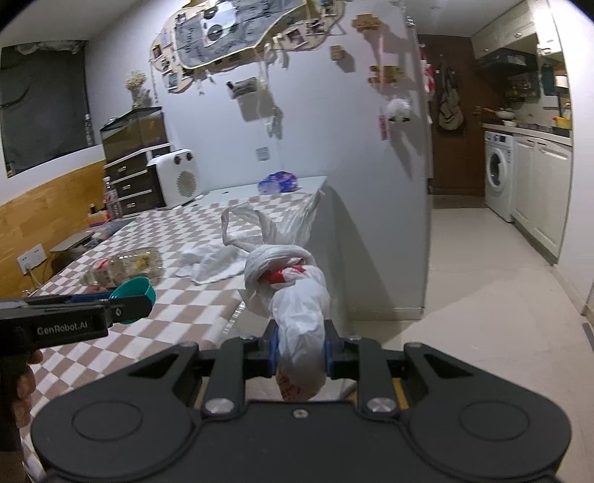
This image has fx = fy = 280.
lens-to-point (x=195, y=123) distance: 111.4 centimetres
point (x=343, y=215) vs point (x=126, y=245) nearer: point (x=126, y=245)
farther from camera (point (x=464, y=142) vs point (x=172, y=218)): point (x=464, y=142)
